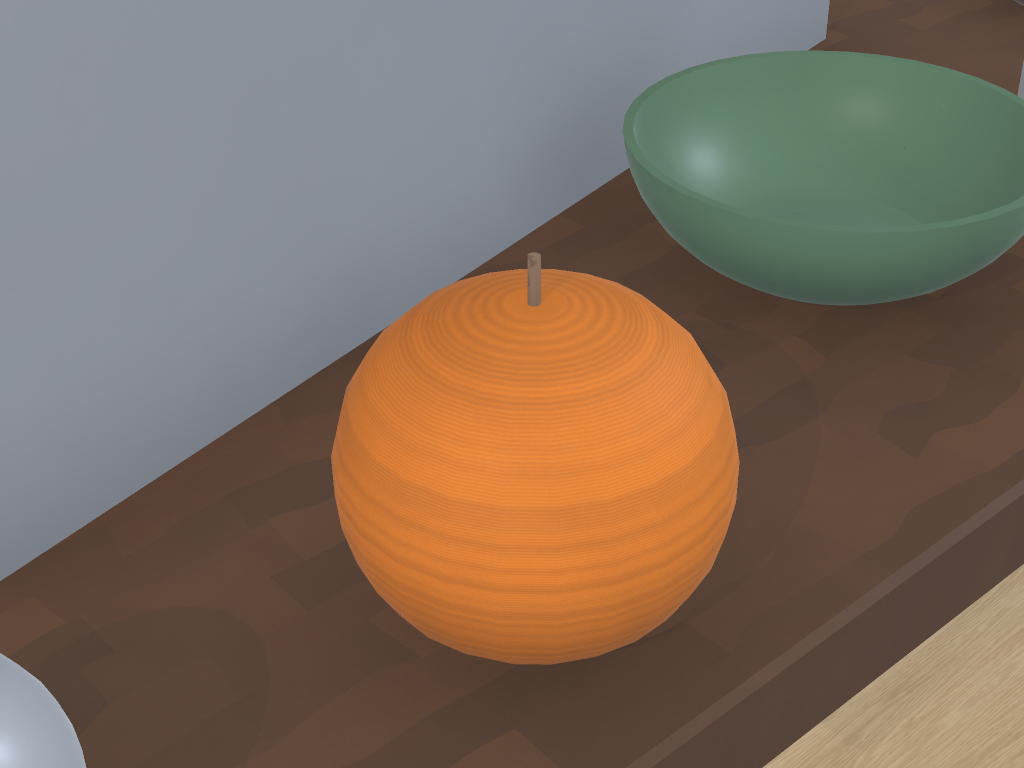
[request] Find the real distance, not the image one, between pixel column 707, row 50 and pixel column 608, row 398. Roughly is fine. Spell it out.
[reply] eleven inches
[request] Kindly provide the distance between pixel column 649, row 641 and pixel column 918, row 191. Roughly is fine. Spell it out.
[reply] eight inches
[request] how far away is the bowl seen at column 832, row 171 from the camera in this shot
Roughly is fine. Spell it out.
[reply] nineteen inches
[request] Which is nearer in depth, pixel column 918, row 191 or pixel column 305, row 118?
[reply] pixel column 305, row 118
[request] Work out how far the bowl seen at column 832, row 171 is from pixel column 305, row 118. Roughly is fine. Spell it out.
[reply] seven inches
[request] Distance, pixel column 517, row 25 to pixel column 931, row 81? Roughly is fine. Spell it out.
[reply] five inches
